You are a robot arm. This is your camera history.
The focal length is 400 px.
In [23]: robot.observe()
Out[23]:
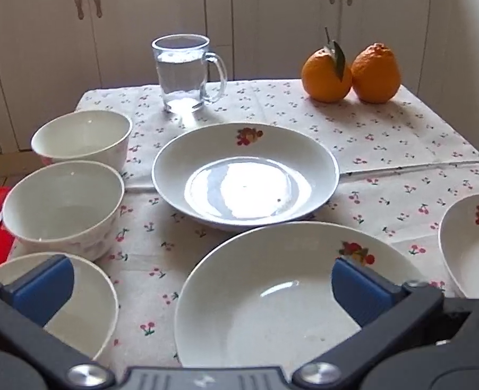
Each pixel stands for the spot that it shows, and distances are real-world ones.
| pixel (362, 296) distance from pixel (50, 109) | 140 cm |
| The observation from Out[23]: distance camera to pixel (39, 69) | 118 cm |
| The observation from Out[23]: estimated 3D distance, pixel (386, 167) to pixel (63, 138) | 38 cm |
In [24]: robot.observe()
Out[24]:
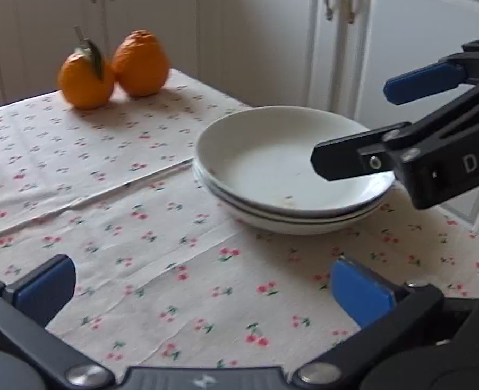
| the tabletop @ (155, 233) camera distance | 32 cm |
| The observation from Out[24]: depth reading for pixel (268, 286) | 28 cm |
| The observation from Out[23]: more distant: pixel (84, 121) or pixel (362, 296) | Pixel (84, 121) |
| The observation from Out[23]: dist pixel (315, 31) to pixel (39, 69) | 96 cm |
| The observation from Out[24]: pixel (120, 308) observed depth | 25 cm |
